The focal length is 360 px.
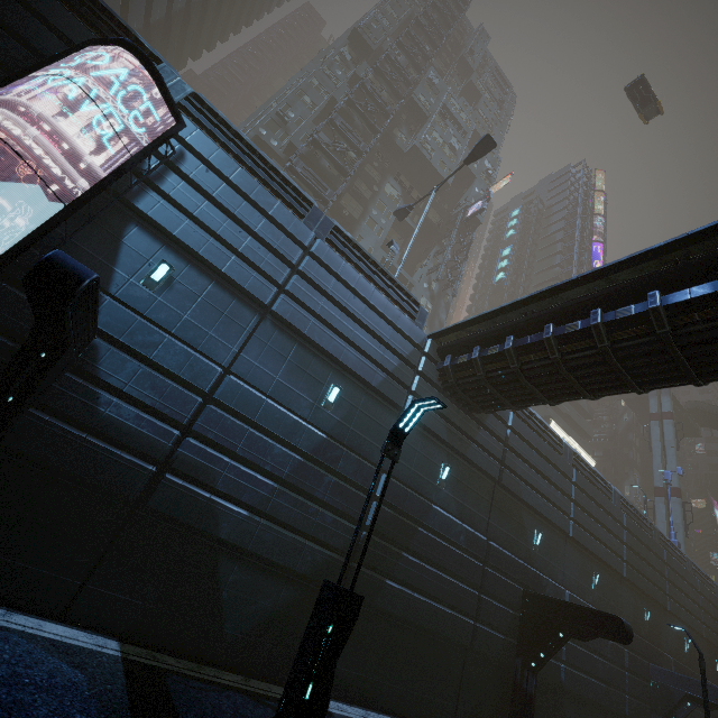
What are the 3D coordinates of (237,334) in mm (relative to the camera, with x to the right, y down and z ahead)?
(-3510, -695, 10352)

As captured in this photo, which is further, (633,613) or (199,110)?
(633,613)

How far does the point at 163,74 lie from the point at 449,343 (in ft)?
43.0

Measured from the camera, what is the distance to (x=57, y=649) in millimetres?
5969

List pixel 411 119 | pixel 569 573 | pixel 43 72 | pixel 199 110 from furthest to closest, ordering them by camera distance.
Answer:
pixel 411 119
pixel 569 573
pixel 199 110
pixel 43 72

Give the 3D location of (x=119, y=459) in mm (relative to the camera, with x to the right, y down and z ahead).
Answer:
(-5267, 2208, 7895)

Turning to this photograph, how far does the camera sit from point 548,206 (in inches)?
2618

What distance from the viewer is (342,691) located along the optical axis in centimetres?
975

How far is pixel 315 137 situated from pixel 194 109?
857 inches

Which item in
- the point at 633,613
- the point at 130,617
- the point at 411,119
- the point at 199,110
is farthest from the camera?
the point at 411,119

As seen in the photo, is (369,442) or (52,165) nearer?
(52,165)

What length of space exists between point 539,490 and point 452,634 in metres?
7.93

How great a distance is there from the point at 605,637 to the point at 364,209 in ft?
114

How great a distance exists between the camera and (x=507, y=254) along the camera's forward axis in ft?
206

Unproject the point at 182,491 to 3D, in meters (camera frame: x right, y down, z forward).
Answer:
(-4.16, 3.13, 8.45)

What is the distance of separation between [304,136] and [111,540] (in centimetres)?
3318

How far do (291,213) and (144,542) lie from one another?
33.7 feet

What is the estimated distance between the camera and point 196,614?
8.23 meters

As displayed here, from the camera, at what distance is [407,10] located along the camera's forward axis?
4950cm

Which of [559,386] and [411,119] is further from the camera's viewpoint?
[411,119]

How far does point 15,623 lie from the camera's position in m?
6.18

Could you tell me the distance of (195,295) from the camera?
32.5 ft

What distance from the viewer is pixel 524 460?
1705 cm
